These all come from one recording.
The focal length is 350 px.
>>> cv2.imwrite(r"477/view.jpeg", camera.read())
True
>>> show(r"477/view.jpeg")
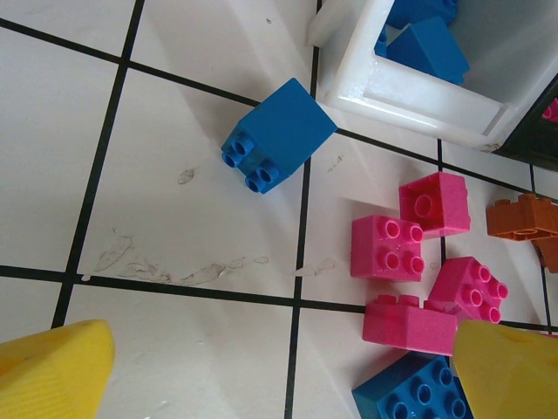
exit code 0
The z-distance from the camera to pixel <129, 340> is 0.138m.
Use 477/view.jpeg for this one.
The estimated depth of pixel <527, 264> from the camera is 0.246m.
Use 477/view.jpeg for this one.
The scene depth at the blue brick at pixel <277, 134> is 0.149m.
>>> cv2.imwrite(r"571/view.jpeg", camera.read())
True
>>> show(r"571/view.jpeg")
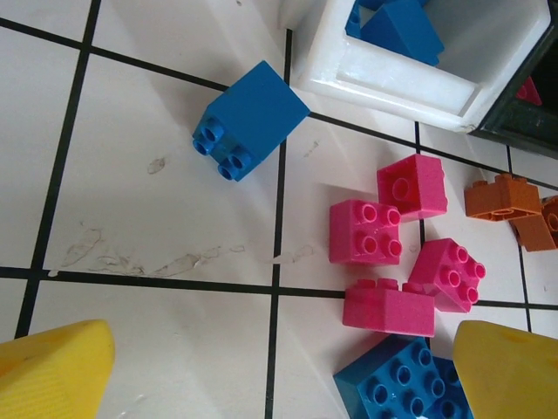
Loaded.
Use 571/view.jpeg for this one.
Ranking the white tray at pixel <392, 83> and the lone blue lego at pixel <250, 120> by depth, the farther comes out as the white tray.
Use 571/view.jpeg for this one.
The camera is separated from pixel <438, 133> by 0.243m.
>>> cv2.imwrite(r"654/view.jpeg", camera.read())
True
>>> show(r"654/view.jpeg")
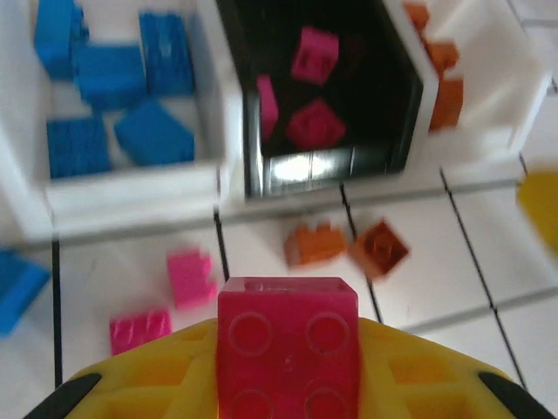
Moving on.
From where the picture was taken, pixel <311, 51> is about 0.274m away.
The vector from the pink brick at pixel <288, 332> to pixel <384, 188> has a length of 0.227m.
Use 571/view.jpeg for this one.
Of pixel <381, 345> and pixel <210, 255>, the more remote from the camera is pixel <381, 345>.
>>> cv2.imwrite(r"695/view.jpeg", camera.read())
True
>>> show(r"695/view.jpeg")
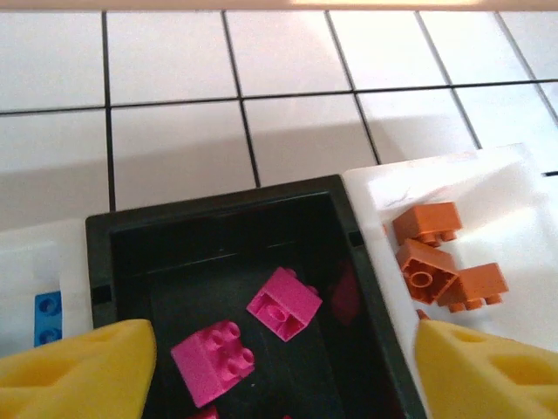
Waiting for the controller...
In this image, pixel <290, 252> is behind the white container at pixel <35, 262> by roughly 0.086m.
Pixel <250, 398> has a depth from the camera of 0.196m.
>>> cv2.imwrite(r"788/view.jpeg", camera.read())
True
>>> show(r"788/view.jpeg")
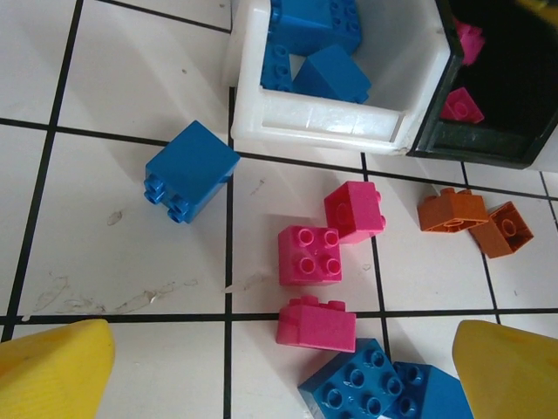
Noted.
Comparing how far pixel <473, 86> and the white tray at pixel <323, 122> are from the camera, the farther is pixel <473, 86>.
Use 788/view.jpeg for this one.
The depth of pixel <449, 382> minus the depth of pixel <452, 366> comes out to -0.040m.
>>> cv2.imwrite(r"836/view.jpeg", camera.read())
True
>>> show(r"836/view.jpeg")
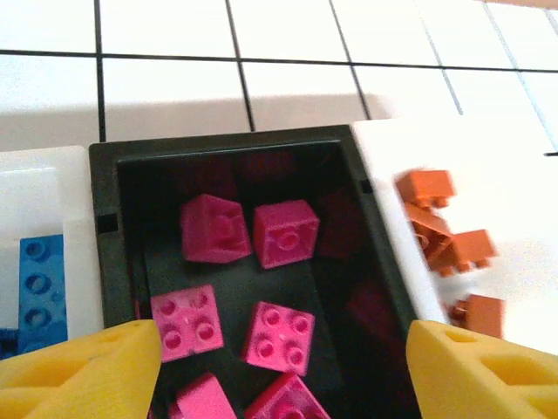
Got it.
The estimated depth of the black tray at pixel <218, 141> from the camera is 0.150m.
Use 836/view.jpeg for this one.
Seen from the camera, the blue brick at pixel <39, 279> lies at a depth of 0.164m.
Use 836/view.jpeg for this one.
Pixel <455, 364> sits 0.070m from the camera.
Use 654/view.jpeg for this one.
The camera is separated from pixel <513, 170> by 0.324m.
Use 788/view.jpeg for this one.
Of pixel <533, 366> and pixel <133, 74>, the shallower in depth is pixel <533, 366>.
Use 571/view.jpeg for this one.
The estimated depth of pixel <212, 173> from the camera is 0.167m.
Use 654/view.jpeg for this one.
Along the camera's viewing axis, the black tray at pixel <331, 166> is 0.229m out.
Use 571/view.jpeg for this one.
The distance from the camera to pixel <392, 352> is 0.173m.
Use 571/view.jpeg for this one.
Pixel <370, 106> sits 0.186m from the camera.
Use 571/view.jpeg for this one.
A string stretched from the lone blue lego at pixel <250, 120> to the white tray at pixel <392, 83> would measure 0.084m.
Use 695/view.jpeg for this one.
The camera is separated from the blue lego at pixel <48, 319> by 0.178m.
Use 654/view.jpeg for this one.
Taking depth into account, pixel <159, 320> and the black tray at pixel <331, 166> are 0.141m apart.
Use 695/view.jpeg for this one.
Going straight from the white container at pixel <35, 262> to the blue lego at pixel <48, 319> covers 0.051m.
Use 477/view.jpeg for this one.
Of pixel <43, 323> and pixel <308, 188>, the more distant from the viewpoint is pixel <308, 188>.
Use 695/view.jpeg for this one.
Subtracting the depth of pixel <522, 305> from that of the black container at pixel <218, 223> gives -0.049m.
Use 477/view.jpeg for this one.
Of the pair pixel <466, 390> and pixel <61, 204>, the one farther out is pixel <61, 204>.
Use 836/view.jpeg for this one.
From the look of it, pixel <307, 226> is 0.198m from the camera.
